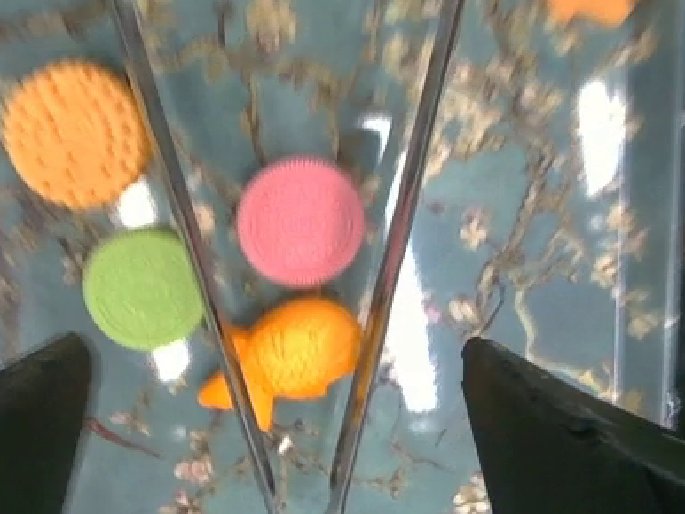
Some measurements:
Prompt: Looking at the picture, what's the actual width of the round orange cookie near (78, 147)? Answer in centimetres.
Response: 4.5 centimetres

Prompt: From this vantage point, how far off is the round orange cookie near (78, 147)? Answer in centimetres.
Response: 22.8 centimetres

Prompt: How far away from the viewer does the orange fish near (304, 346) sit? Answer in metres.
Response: 0.237 metres

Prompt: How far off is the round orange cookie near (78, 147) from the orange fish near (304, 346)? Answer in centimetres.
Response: 10.0 centimetres

